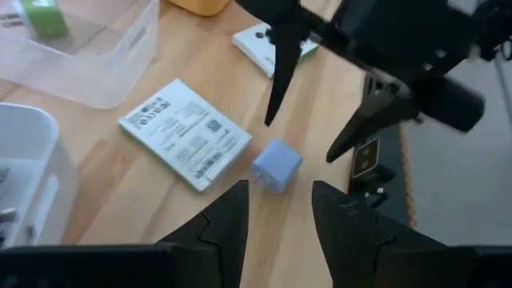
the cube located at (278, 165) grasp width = 4.4cm
